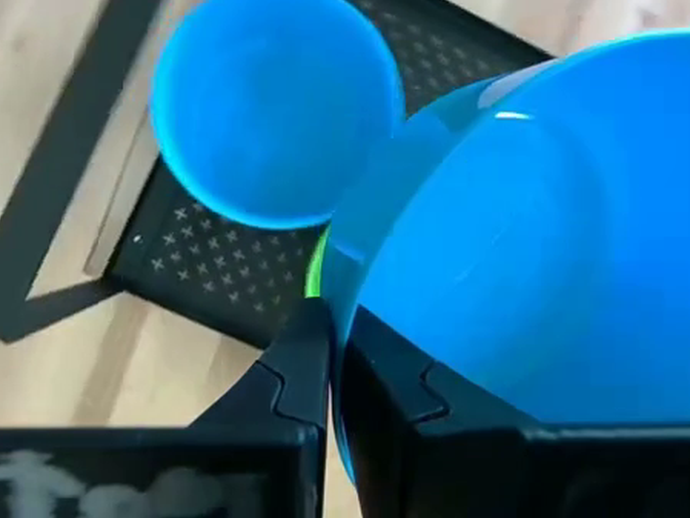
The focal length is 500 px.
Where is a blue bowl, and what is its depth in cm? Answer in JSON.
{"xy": [280, 94], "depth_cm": 28.5}
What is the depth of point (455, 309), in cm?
14.6
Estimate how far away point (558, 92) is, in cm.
12.0
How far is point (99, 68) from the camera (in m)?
0.141
